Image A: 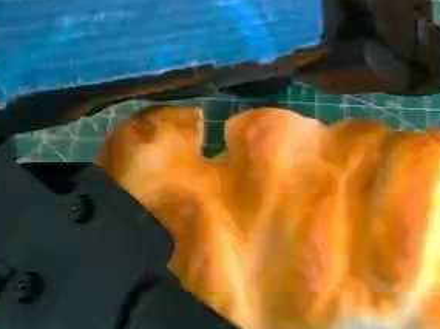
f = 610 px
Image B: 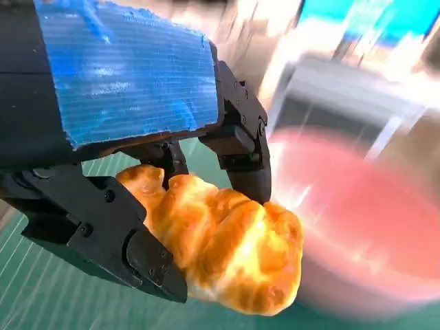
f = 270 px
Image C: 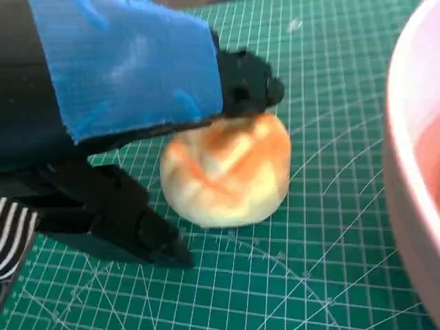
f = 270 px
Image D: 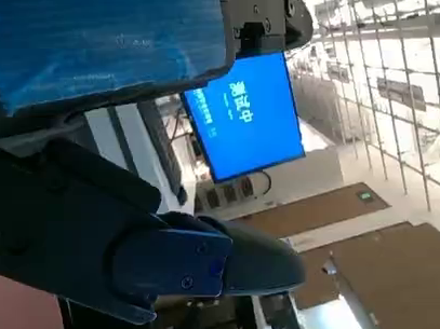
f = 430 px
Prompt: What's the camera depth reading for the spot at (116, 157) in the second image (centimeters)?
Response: 39.8 centimetres

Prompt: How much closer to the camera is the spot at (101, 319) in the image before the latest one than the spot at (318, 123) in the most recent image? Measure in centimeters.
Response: 515.1 centimetres

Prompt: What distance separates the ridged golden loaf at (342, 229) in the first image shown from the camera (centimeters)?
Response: 12.4 centimetres

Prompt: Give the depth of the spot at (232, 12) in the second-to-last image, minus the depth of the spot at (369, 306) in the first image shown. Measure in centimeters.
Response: 17.1 centimetres

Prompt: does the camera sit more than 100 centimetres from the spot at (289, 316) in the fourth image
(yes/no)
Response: Yes

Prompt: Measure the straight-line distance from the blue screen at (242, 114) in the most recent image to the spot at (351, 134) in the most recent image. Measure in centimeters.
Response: 412.5 centimetres

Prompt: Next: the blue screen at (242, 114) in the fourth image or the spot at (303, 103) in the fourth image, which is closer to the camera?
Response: The blue screen at (242, 114) in the fourth image

